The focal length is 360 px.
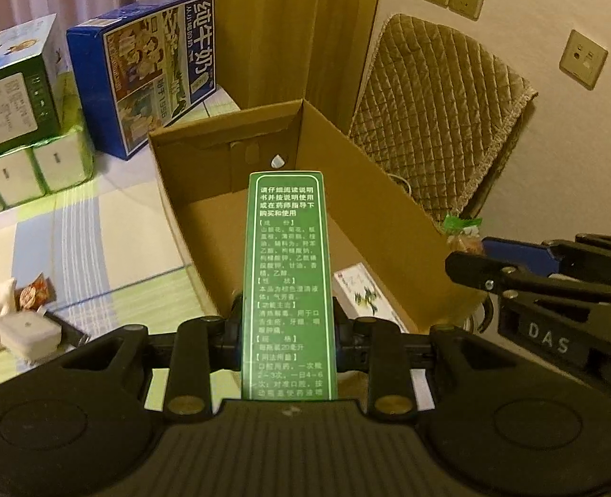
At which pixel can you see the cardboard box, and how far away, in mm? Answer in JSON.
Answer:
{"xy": [362, 182], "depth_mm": 398}

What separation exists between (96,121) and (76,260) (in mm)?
239

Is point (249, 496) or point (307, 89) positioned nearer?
point (249, 496)

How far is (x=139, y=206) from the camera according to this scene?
0.461 meters

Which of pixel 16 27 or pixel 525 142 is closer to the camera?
pixel 16 27

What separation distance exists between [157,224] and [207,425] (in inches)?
17.07

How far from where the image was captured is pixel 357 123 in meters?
0.934

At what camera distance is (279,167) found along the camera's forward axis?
518 mm

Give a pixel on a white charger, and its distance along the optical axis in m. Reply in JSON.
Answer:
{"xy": [27, 331], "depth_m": 0.276}

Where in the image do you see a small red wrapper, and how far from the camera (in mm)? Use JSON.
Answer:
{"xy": [32, 293], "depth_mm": 329}

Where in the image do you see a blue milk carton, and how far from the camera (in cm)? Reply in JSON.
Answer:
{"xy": [148, 68], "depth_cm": 46.7}

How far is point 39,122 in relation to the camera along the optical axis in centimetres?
36.6

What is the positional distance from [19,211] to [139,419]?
0.556 m

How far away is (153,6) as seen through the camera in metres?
0.416

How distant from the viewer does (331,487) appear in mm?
44

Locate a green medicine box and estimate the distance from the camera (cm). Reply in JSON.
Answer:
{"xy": [286, 281], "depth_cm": 11.8}

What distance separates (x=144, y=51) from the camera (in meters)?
0.438

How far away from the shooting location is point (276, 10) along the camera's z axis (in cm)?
65.5

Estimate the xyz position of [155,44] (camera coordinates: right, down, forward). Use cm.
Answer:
(-23.5, -31.6, 45.4)

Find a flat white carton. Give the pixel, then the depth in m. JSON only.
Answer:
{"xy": [360, 296], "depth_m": 0.382}

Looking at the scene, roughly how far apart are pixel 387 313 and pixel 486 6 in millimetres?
667

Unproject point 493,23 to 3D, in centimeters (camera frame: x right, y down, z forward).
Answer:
(40.5, -45.7, 55.6)

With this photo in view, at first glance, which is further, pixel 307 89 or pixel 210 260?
pixel 307 89
